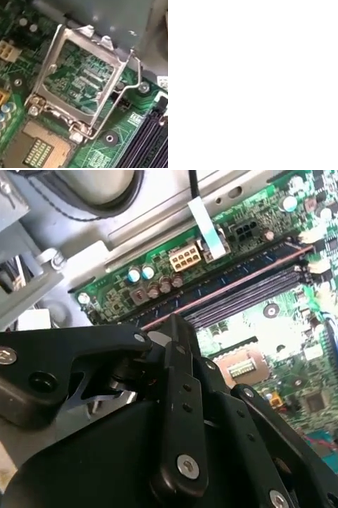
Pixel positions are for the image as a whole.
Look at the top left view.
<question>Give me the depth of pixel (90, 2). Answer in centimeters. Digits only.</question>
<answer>13.9</answer>
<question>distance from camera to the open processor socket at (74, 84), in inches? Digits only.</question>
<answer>8.4</answer>
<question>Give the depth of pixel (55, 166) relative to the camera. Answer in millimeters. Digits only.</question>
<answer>212</answer>
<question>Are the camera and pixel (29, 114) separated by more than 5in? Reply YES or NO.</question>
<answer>YES.</answer>
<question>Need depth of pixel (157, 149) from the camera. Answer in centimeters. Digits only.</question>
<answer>19.8</answer>
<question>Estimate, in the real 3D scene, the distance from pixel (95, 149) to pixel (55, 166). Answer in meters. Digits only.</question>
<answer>0.031</answer>
